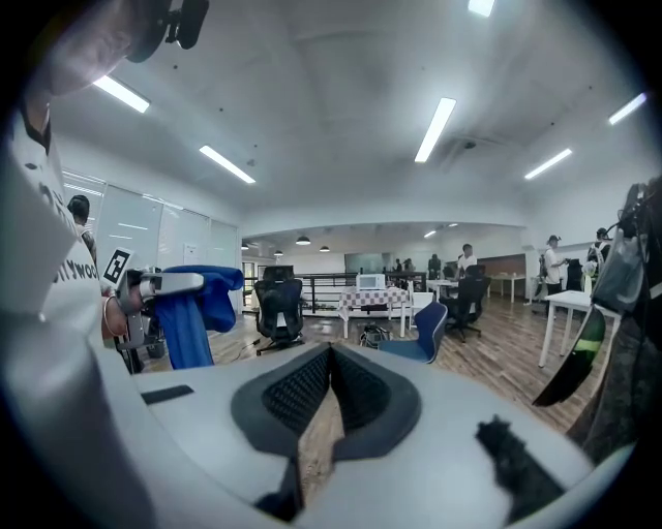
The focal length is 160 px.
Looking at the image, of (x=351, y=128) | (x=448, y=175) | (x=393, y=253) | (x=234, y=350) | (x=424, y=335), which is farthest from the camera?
(x=393, y=253)

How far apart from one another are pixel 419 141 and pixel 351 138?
139.7 cm

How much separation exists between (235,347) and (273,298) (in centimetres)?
123.5

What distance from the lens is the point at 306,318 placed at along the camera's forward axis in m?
3.469

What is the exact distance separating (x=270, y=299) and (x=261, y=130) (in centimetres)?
307.5

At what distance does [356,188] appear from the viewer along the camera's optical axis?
3.463 metres

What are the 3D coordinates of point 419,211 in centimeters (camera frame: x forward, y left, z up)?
(318.5, -194.8, 122.4)

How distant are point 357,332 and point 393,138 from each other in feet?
12.470

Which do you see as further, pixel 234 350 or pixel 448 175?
pixel 448 175

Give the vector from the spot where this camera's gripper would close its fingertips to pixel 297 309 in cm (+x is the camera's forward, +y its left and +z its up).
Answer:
(169.9, 43.0, -48.3)

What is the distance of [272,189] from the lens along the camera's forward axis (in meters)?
3.848

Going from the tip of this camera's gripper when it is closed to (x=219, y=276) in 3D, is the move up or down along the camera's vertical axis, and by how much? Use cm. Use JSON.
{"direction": "up", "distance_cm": 3.5}

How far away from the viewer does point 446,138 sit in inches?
84.76

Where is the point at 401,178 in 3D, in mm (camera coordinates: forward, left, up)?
(3275, -1627, 2079)

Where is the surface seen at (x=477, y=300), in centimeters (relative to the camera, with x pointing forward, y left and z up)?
(171.6, -203.2, -50.0)

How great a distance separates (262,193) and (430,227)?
568.8cm

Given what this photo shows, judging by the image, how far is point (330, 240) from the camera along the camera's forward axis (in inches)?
220.64

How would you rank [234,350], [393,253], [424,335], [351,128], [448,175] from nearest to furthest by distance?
[424,335]
[234,350]
[351,128]
[448,175]
[393,253]

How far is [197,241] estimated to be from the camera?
2599mm

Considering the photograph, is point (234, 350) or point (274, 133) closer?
point (234, 350)

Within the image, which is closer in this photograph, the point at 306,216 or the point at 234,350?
the point at 234,350

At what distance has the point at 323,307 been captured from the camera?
156.08 inches

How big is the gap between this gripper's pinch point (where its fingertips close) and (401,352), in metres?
1.341

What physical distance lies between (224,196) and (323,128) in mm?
2851

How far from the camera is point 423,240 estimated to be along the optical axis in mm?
5114

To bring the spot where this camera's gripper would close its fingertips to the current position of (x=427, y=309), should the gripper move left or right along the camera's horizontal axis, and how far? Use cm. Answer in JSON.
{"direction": "right", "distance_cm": 83.1}

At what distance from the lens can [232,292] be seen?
141.97 inches
